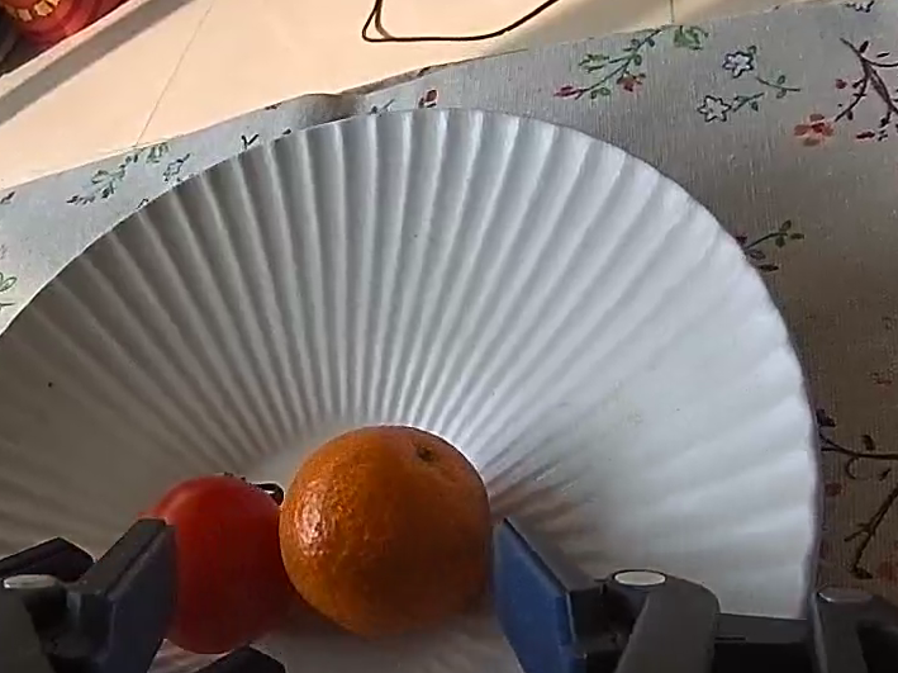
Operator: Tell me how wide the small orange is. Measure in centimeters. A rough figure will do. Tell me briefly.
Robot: Close to 4 cm.
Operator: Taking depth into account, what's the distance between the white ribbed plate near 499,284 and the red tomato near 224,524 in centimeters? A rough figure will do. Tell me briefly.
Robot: ~8 cm
